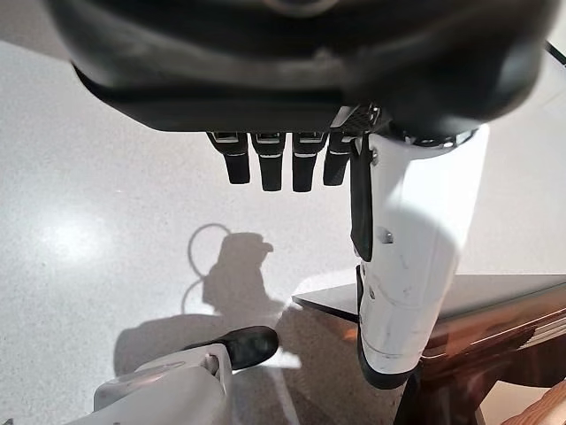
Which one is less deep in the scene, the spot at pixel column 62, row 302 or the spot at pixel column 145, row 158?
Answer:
the spot at pixel column 62, row 302
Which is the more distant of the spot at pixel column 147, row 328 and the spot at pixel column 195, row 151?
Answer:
the spot at pixel column 195, row 151
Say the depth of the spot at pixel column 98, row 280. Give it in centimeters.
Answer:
51.8cm
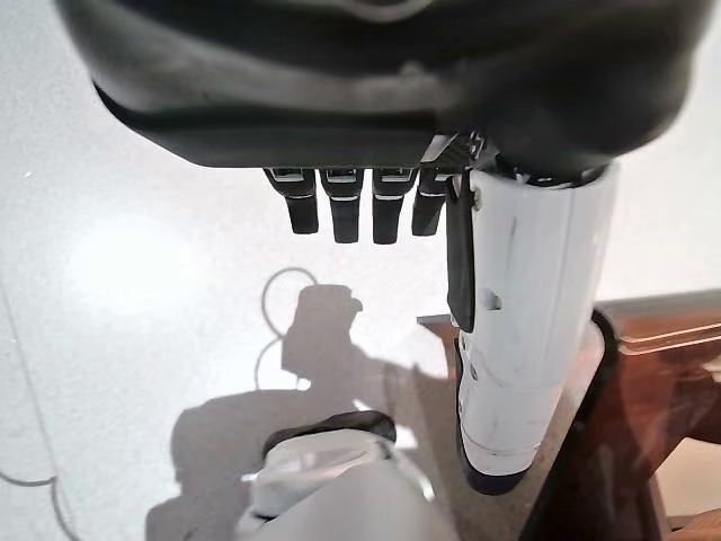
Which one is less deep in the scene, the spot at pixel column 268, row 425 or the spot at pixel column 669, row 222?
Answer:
the spot at pixel column 268, row 425
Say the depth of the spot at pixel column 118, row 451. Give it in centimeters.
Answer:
46.5cm
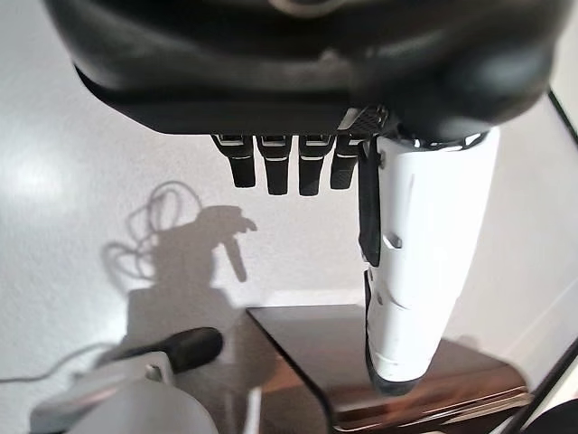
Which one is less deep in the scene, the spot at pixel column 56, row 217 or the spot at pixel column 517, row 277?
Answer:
the spot at pixel column 56, row 217
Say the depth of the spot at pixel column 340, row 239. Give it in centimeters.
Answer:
69.2cm
